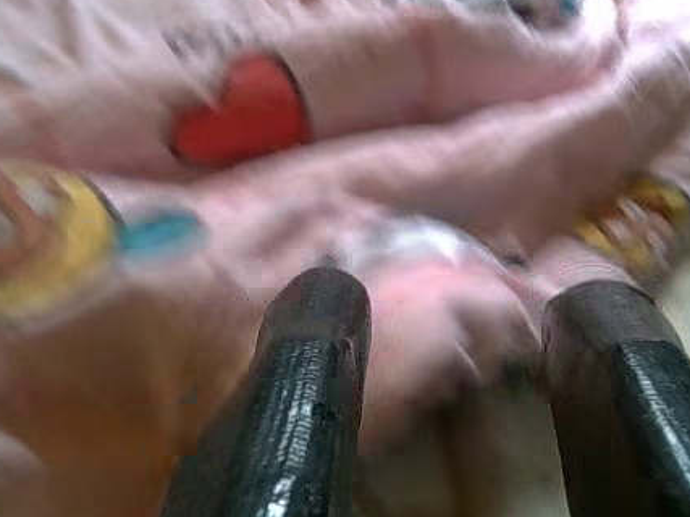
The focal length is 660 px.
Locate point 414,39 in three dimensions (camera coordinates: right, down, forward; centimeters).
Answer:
(3.4, -10.9, 32.2)

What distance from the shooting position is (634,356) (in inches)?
2.70

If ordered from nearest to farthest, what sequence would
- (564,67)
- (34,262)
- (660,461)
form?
1. (660,461)
2. (34,262)
3. (564,67)

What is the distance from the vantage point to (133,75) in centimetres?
31.4

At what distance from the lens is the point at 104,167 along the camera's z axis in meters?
0.30

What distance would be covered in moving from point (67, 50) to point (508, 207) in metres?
0.28

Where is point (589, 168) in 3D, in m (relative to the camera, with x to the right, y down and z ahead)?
(0.121, -0.045, 0.314)

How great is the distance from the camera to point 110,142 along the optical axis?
0.994ft

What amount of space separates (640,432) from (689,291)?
0.30m

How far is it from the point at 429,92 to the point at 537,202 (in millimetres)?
77

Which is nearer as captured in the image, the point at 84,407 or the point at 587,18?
the point at 84,407

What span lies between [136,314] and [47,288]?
36 mm

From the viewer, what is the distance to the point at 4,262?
0.761 ft

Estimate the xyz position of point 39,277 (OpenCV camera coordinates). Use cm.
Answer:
(-10.3, 0.6, 22.8)

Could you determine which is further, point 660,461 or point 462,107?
point 462,107

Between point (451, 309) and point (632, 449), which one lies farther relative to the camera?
point (451, 309)

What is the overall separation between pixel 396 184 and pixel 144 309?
0.409ft

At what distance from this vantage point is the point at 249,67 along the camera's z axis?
0.31 m

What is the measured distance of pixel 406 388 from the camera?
0.18 meters

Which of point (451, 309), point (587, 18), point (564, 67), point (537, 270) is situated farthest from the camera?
point (587, 18)

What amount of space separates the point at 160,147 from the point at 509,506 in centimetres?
21.6

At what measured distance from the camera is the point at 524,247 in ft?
0.99

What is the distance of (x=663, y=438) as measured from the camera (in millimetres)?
58
